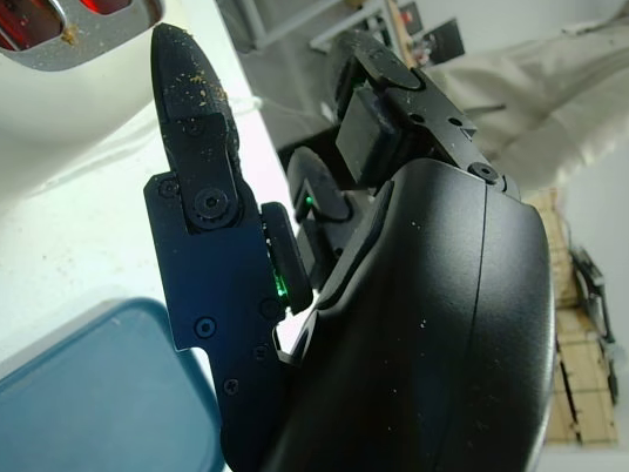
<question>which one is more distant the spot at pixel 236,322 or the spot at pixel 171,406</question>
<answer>The spot at pixel 171,406.</answer>
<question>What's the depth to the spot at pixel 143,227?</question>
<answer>29.2 cm.</answer>
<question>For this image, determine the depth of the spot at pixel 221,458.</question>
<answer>28.1 cm.</answer>
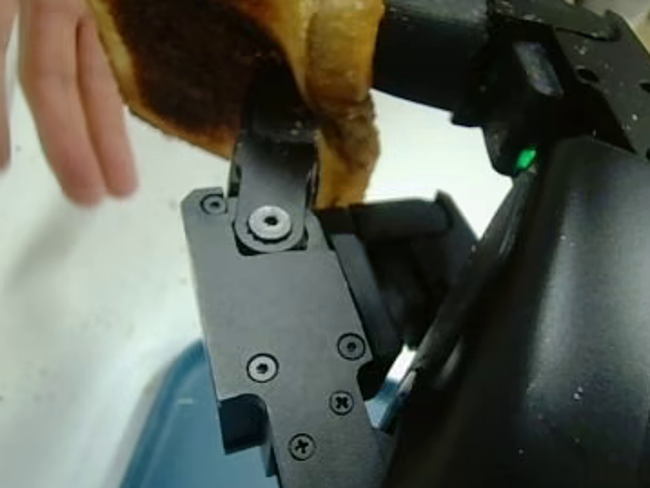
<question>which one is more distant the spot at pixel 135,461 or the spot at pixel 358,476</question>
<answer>The spot at pixel 135,461.</answer>
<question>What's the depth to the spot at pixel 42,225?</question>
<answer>25.5 cm.</answer>
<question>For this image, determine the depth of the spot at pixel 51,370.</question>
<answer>22.5 cm.</answer>
